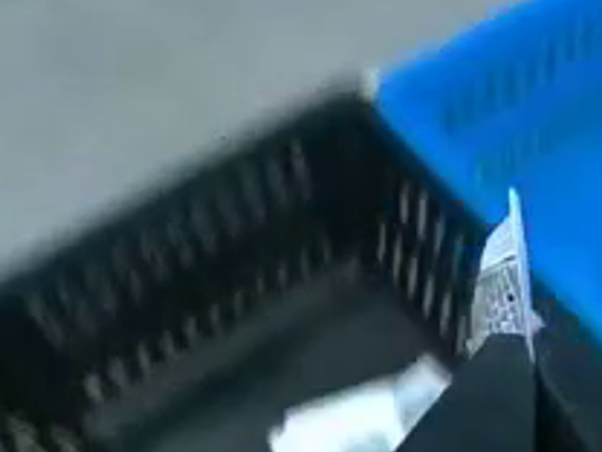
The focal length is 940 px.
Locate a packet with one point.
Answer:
[502, 294]

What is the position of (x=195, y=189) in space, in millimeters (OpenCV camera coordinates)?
(-24, -9, 231)

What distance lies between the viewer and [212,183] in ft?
0.763

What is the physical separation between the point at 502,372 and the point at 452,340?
152 millimetres

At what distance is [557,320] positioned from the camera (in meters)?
0.189

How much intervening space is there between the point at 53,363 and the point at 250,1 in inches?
58.11

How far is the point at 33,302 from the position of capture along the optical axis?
230 mm

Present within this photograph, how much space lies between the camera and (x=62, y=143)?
1524 millimetres

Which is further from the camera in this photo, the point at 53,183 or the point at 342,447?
the point at 53,183

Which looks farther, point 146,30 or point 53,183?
point 146,30

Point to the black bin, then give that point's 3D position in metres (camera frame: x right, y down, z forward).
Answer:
(204, 334), at (-0.025, 0.029, 0.258)

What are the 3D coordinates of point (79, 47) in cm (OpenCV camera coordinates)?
(-36.2, -29.9, 164.2)

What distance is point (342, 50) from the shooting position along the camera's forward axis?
1.552 meters

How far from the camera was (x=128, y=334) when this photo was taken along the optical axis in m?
0.250

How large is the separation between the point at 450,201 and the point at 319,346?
0.201ft

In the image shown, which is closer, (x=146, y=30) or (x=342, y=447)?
(x=342, y=447)

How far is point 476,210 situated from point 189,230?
73mm

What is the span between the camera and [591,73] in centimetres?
26.5

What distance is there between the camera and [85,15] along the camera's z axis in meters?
1.685
